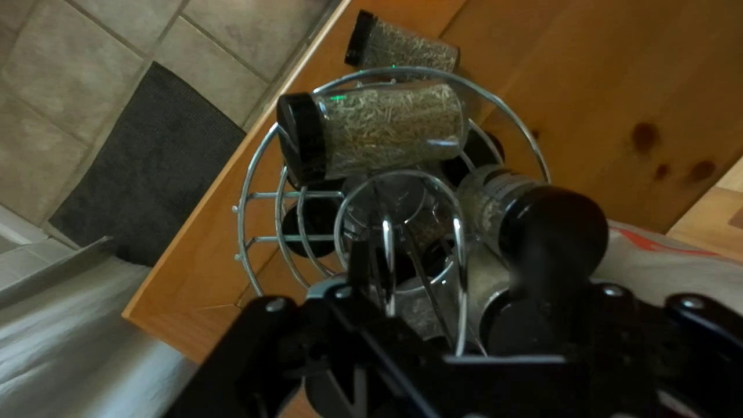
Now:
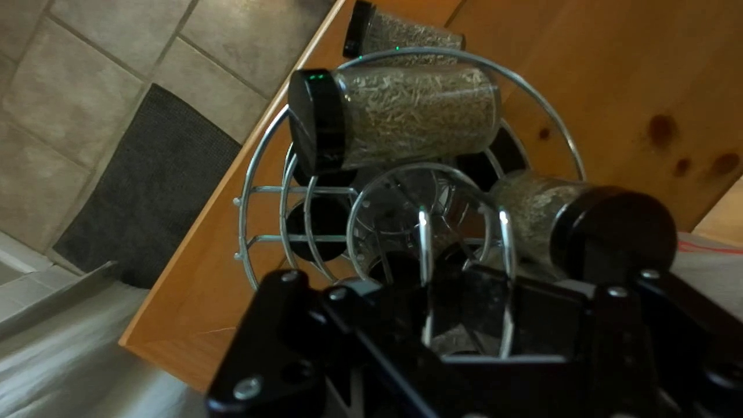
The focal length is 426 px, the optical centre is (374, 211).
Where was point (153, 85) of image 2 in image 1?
[154, 63]
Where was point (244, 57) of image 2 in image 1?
[245, 39]
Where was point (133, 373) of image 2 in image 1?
[127, 346]
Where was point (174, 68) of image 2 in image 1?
[175, 47]
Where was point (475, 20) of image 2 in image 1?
[474, 24]
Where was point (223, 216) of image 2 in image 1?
[223, 201]
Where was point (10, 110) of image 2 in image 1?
[8, 81]
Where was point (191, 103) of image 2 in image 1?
[191, 82]
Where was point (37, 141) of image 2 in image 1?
[35, 114]
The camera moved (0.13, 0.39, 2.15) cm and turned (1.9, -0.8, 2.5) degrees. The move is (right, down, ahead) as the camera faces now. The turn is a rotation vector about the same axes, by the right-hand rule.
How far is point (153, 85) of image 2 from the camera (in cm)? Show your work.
Match in image 1: (154, 63)
Lens distortion: small
Corrected for the turn = (154, 63) rotated by (-1.9, 0.8, -2.5) degrees = (158, 89)
Disparity in x = 158 − 153 = 5 px, too small to triangulate
Depth ≈ 118.9 cm
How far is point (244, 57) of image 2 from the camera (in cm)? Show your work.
Match in image 1: (245, 39)
Lens distortion: small
Corrected for the turn = (245, 39) rotated by (-1.9, 0.8, -2.5) degrees = (246, 61)
Disparity in y = 61 − 57 = 4 px, too small to triangulate
Depth ≈ 117.9 cm
